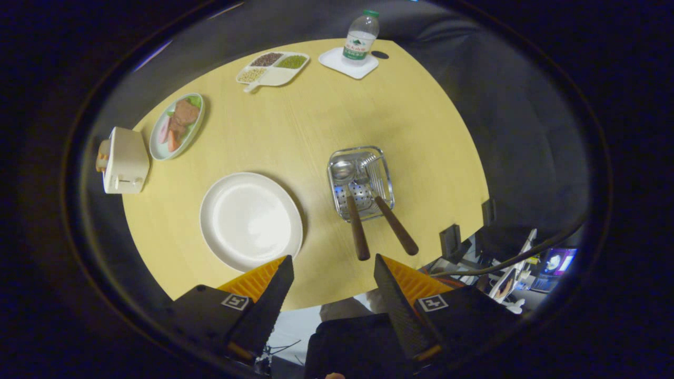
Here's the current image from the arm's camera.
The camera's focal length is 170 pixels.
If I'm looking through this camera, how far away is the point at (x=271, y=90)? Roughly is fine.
Estimated at 297 millimeters.

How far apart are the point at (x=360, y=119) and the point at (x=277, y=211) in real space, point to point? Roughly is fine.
It's about 263 millimeters.

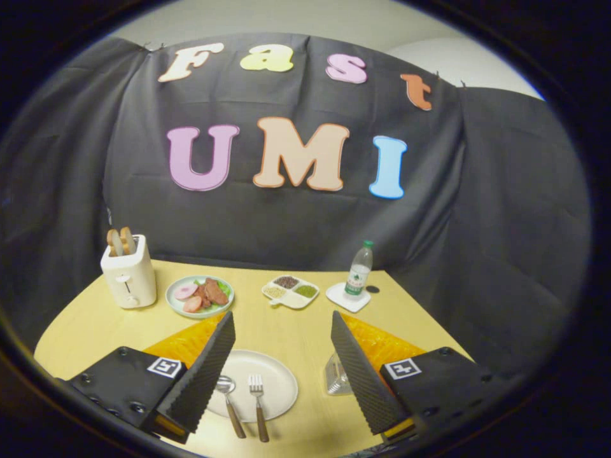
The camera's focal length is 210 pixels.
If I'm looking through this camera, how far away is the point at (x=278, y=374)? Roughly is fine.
Estimated at 302 millimeters.

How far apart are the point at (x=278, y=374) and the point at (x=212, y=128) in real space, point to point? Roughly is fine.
It's about 903 millimeters.

